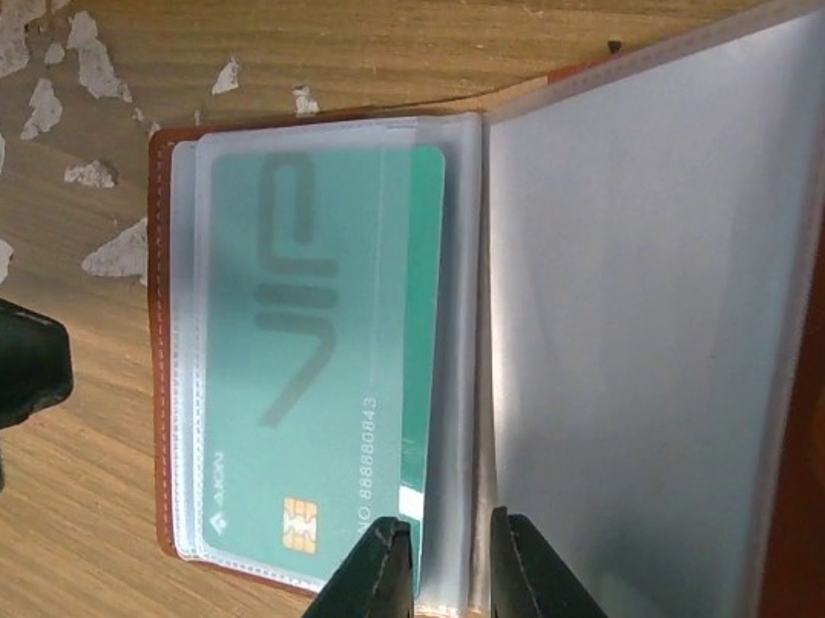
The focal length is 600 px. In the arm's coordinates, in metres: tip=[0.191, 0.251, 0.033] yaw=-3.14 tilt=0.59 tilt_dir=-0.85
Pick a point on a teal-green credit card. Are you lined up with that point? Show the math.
Teal-green credit card: at (321, 243)
Spot straight below the gripper: (488, 519)
Gap right in the image: about -0.033 m
Gap up in the image: about 0.052 m
Image right, in the arm's axes = (cos(yaw), sin(yaw)) = (cos(-3.14), sin(-3.14)) = (-1.000, -0.002)
Image up, in the arm's axes = (-sin(yaw), cos(yaw)) = (0.002, -1.000)
Move = gap right * image right + gap up * image up = -0.033 * (-1.000, -0.002) + 0.052 * (0.002, -1.000) = (0.033, -0.052) m
New position = tip + move = (0.191, 0.251) + (0.033, -0.052) = (0.224, 0.199) m
Length of the move = sqrt(0.033^2 + (-0.052)^2) = 0.062 m
Lined up (within 0.02 m)? 0.062 >= 0.02, so no
